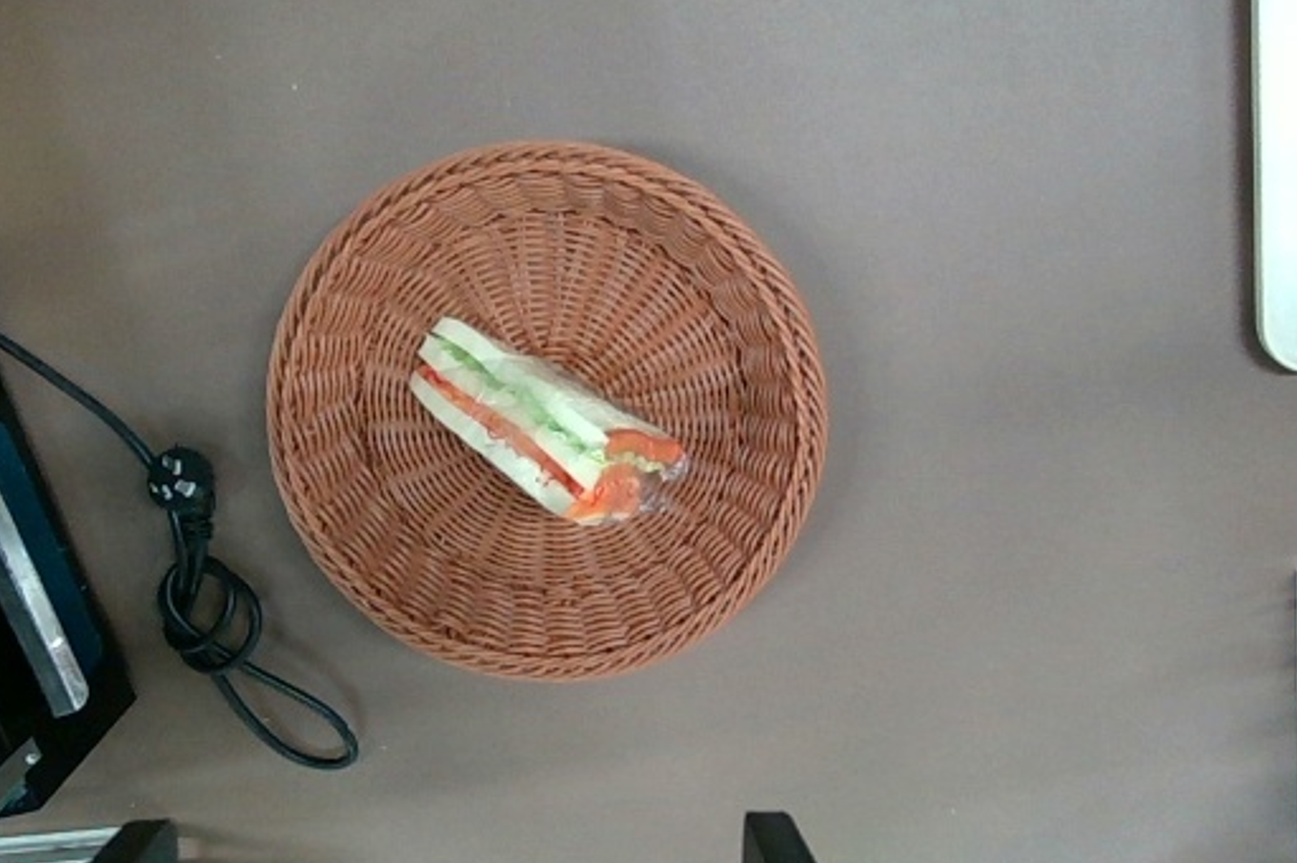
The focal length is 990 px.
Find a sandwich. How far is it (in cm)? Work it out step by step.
Pixel: (541, 422)
Edge pixels: (510, 478), (568, 379)
Size in the image = √((568 - 510)² + (478 - 379)²) = 115 px
Physical size ≈ 5.6 cm
Depth = focal length × physical size / size in the image = 990 × 5.6 / 115 = 48.2 cm
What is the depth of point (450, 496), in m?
0.572
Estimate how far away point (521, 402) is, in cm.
47.8
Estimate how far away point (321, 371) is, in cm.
53.0
